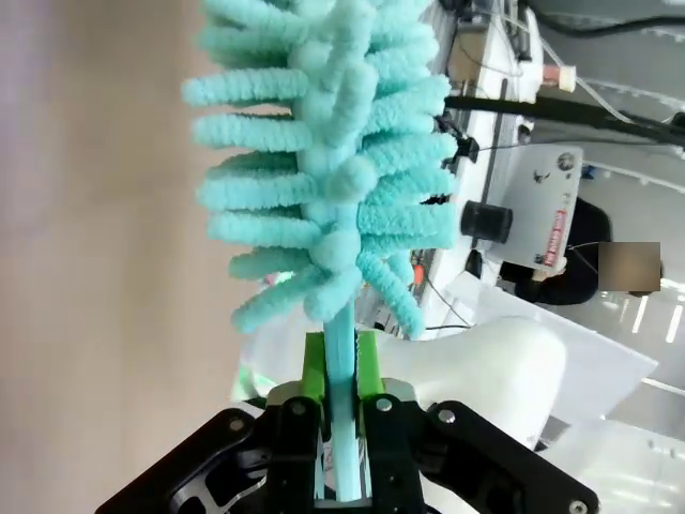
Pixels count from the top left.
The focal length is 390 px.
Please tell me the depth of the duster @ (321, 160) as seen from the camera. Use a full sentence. In this image, the depth of the duster @ (321, 160) is roughly 9.5 cm.
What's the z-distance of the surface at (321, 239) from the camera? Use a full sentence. The distance between the lens and the surface at (321, 239) is 10.2 cm.
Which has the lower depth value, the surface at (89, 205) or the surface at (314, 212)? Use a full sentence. The nearer to the camera, of the surface at (89, 205) and the surface at (314, 212), is the surface at (314, 212).
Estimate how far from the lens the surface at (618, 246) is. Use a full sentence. The surface at (618, 246) appears at a camera distance of 145.4 cm.
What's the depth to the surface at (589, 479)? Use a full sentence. Judging by eye, the surface at (589, 479) is 28.3 cm from the camera.
